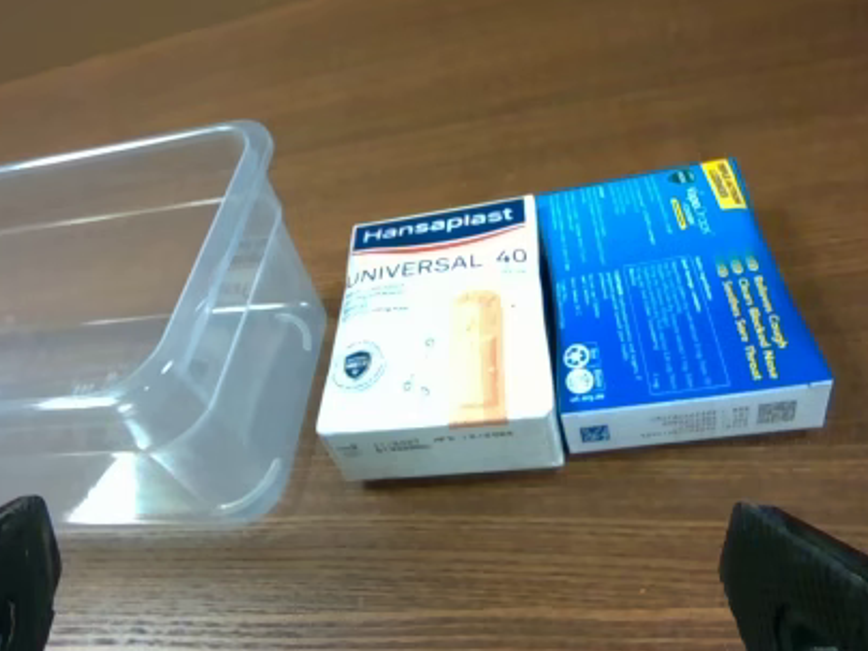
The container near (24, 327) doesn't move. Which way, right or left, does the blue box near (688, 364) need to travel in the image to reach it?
Left

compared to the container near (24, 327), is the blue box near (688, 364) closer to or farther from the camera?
Closer

